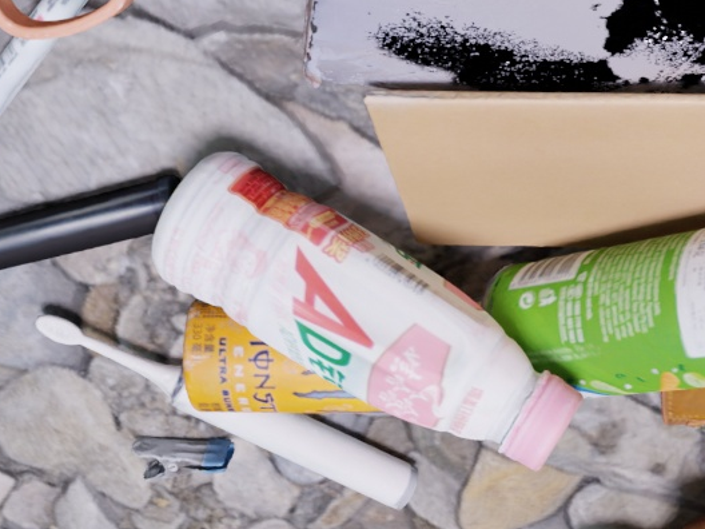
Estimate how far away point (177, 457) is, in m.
0.669
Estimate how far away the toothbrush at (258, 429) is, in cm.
65.2
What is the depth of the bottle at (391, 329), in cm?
54.4
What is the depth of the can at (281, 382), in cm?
60.4
